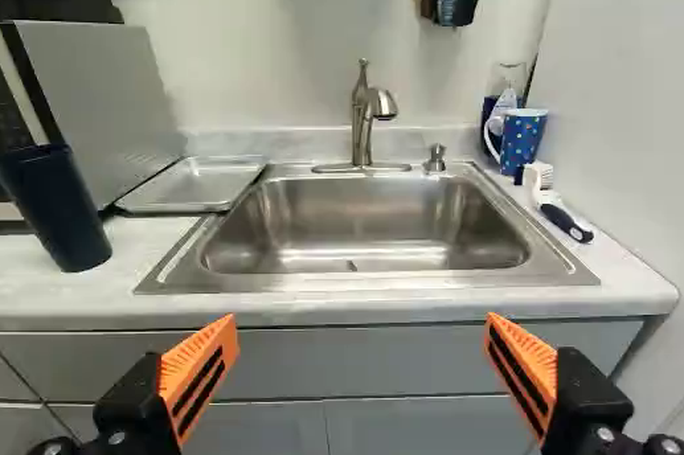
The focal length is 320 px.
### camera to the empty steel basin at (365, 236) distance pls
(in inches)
About 34.1 inches

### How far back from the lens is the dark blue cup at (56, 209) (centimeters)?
About 41.7 centimeters

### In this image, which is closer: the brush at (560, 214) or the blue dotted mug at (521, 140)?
The brush

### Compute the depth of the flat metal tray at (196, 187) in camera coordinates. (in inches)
About 29.0 inches

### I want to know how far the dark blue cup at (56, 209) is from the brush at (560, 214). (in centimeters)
About 77.4 centimeters

